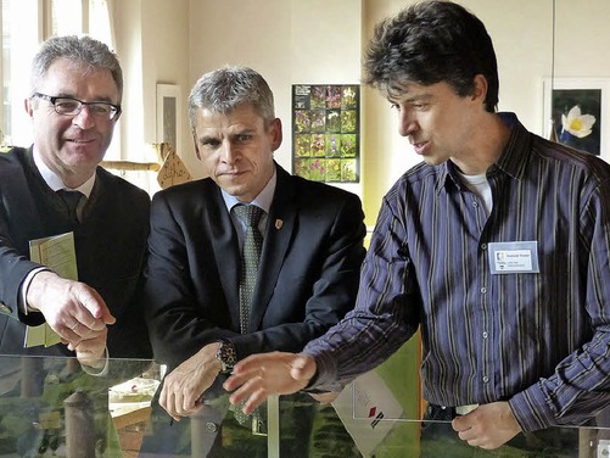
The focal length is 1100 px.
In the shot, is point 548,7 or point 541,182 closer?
point 541,182

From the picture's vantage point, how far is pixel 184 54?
9.31 meters

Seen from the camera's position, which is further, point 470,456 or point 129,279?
point 129,279

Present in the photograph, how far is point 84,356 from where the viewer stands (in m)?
2.23

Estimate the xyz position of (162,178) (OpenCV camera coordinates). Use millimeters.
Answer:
(-761, -270, 5900)

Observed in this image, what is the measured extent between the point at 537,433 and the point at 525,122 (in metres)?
7.60

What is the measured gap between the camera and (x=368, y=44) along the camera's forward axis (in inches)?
80.9

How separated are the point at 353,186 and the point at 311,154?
1.47 ft

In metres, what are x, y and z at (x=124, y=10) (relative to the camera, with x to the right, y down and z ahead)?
(-1.29, -1.57, 7.92)

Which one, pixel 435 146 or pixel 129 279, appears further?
pixel 129 279

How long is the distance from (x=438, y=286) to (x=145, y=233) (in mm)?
742

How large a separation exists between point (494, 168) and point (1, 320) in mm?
1082

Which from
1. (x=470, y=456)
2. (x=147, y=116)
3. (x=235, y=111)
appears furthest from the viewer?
(x=147, y=116)

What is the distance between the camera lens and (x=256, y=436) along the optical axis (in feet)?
6.03

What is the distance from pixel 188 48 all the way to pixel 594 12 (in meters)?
3.39

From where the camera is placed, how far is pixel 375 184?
31.0 ft

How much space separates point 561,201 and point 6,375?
3.44 feet

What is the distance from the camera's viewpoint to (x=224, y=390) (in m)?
1.89

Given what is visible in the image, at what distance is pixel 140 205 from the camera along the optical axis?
2530mm

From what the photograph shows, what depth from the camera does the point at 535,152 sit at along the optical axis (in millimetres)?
2060

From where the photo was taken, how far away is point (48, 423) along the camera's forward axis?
6.37 feet

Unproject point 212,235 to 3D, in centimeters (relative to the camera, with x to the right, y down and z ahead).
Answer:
(-20, 1, 239)

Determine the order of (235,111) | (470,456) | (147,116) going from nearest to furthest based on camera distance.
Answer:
(470,456)
(235,111)
(147,116)
